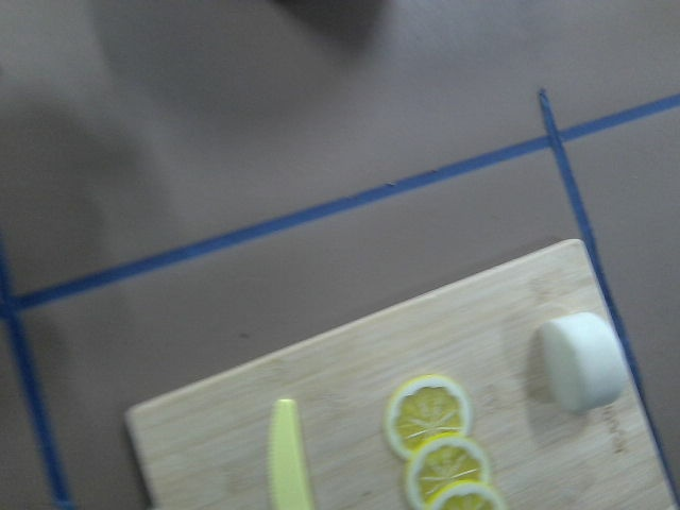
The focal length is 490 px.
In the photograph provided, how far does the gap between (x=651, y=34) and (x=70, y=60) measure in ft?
1.29

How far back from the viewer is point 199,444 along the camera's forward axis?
0.28 m

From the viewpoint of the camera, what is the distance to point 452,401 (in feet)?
1.00

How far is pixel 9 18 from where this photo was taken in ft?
0.98

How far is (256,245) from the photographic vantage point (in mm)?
309

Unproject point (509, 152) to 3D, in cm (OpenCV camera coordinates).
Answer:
(11.3, -7.1, 33.2)

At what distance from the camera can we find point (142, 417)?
280 millimetres

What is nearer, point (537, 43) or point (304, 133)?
point (304, 133)

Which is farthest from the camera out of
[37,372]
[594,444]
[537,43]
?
[537,43]

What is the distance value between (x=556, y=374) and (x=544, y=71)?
0.20m

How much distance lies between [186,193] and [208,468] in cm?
16.3

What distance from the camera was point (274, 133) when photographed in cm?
31.5

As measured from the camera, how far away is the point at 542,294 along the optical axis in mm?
317

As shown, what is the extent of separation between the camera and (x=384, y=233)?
0.32m

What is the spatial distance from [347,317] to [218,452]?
0.358 feet

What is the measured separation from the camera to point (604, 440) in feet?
1.05

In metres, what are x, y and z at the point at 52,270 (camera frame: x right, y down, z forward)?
(-0.171, 0.007, 0.293)

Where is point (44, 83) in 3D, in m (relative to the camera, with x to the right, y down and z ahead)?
(-0.180, -0.106, 0.299)

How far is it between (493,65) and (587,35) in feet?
0.24

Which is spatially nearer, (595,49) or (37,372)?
(37,372)

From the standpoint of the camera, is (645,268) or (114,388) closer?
(114,388)

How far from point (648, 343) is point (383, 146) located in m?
0.22

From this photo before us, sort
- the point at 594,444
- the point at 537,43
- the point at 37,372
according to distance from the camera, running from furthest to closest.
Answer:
the point at 537,43 → the point at 594,444 → the point at 37,372
